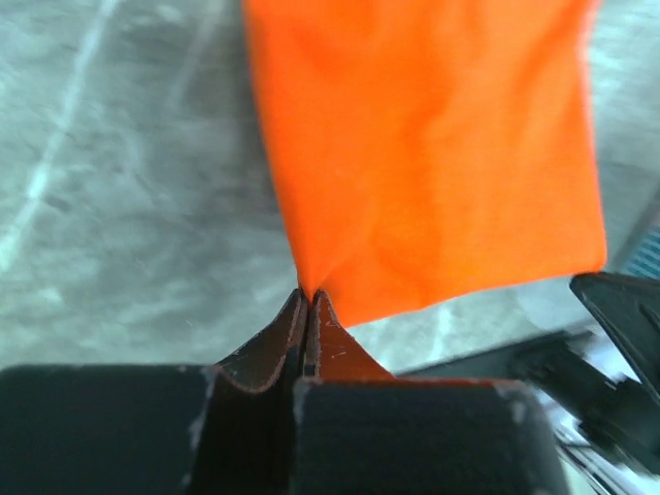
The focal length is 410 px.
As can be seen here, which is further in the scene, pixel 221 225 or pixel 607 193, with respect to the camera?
pixel 607 193

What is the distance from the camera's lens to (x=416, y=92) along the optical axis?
19.5 cm

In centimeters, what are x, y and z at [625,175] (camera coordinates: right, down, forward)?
(28.8, -7.2, 38.7)

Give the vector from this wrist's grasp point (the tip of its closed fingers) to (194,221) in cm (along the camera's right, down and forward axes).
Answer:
(-5.4, -3.1, 3.1)

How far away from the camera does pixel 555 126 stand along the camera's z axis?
222 mm

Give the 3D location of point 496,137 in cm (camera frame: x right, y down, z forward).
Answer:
(9.0, -6.0, 21.4)

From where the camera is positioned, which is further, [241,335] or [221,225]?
[241,335]

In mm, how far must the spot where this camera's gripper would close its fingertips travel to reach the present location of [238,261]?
68

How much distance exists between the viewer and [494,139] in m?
0.21

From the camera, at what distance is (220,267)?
19.9 centimetres

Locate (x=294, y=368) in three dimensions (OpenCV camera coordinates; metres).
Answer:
(-0.007, 0.024, 0.080)

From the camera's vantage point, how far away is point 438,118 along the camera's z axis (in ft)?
0.66

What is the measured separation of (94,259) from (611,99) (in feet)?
1.20

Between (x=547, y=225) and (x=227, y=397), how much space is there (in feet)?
0.73

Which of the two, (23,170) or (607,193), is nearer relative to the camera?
(23,170)

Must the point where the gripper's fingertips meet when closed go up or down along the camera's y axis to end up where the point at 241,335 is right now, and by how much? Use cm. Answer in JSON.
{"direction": "down", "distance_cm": 3.1}

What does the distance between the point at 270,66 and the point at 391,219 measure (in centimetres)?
8.8

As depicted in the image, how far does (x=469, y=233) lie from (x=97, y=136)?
0.580 ft

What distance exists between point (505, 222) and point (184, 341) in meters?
0.18

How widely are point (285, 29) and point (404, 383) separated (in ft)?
0.52

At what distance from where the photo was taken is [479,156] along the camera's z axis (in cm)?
21.3

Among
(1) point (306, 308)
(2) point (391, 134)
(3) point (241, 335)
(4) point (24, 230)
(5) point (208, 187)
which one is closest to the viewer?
(1) point (306, 308)

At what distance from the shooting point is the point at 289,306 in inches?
4.83

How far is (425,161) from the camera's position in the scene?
0.20 metres

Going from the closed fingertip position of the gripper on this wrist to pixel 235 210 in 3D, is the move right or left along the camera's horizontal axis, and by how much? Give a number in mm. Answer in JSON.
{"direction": "left", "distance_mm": 37}

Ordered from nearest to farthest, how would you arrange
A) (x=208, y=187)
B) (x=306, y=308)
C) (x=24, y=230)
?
(x=306, y=308) < (x=24, y=230) < (x=208, y=187)

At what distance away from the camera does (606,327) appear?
0.756ft
